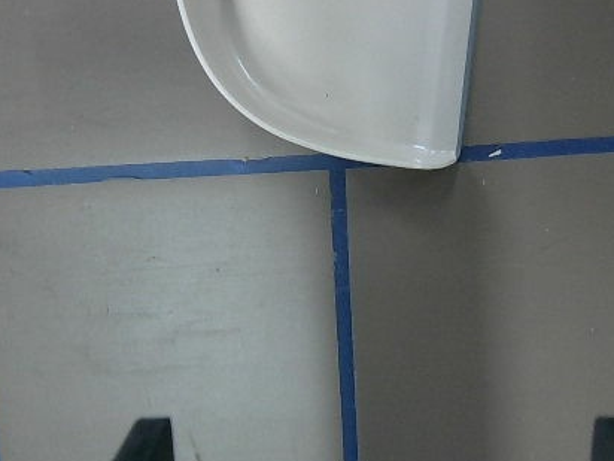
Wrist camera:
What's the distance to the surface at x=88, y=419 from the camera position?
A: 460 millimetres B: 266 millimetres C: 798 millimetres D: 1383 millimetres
A
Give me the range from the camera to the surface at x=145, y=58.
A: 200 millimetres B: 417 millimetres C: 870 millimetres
B
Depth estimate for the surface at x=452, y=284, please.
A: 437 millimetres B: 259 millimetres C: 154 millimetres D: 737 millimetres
A
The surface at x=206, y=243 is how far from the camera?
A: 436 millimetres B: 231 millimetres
A
